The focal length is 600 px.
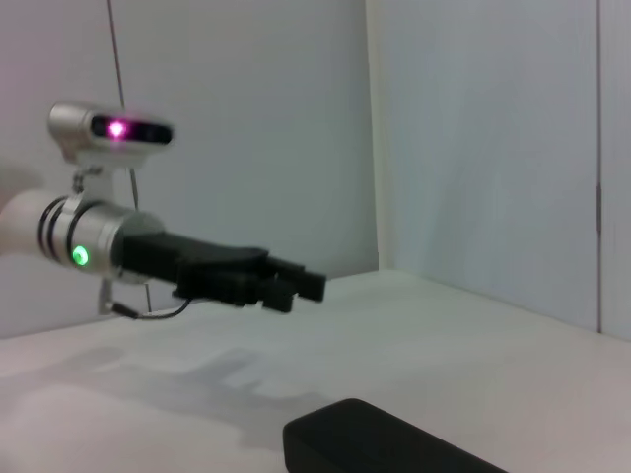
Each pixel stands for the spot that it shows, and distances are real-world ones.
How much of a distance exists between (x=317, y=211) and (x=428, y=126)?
0.201 metres

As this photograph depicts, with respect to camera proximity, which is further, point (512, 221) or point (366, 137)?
point (366, 137)

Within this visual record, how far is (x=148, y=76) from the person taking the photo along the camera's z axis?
0.721 m

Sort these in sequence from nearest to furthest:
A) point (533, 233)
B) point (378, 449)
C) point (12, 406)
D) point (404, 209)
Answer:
point (378, 449)
point (12, 406)
point (533, 233)
point (404, 209)

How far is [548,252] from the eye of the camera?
2.142 ft

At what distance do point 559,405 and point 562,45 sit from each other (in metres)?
0.339

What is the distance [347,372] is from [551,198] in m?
0.284

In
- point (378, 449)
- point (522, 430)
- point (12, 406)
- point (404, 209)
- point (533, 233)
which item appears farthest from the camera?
point (404, 209)

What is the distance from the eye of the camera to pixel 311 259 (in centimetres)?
88.7

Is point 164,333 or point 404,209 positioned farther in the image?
point 404,209

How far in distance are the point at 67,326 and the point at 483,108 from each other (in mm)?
560

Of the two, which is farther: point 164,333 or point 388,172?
point 388,172

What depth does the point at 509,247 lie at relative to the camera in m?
0.705

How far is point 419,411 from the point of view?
0.483 meters

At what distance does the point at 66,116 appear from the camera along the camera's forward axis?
42.8cm

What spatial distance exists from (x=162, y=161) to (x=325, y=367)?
34.6cm

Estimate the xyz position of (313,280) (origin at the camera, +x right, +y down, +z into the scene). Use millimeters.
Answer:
(-6, 29, 414)

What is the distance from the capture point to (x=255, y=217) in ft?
2.717

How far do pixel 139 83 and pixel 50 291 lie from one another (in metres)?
0.269

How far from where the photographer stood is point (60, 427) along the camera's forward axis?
19.03 inches

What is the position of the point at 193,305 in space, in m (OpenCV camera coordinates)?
(-0.171, 0.090, 0.794)

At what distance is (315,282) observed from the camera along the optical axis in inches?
16.29

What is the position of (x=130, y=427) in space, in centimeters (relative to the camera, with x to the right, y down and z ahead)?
(-15.2, 15.0, 47.7)
